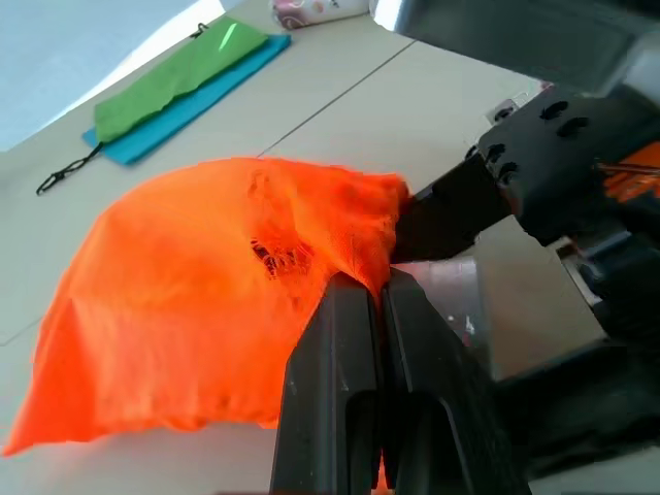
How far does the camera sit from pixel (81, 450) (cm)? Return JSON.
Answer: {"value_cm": 17.5}
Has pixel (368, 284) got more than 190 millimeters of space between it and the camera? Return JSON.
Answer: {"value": false}
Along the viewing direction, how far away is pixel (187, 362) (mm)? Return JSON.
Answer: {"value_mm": 145}
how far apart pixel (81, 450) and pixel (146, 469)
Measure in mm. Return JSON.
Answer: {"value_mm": 40}
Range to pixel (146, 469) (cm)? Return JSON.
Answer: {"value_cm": 15.7}
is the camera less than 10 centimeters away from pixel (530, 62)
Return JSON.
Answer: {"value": true}
